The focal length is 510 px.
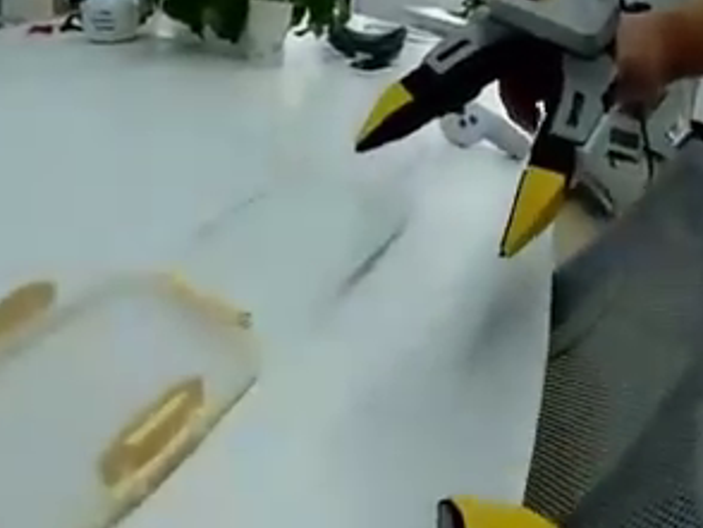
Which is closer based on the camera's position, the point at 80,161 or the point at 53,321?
the point at 53,321

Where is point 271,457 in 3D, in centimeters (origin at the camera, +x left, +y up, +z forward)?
(3.2, -8.4, 20.7)

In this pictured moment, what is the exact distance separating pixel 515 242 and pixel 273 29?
678 mm

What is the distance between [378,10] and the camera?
5.006 m

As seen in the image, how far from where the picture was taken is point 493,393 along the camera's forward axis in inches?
10.93

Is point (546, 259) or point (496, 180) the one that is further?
point (496, 180)

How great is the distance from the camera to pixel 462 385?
0.276 metres

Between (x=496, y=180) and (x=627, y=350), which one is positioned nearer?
(x=627, y=350)

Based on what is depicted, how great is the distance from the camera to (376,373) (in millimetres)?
267

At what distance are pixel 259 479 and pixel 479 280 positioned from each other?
234mm

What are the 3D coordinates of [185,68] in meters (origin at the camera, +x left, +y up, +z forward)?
(0.244, 0.306, 0.711)

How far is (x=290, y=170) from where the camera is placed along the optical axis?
17.96 inches

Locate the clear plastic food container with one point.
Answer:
[75,421]

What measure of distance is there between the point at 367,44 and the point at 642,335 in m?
0.895

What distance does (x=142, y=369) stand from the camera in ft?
0.744

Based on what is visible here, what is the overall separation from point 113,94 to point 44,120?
0.123 m

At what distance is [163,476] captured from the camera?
0.596 ft

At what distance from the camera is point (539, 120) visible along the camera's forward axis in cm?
31.7
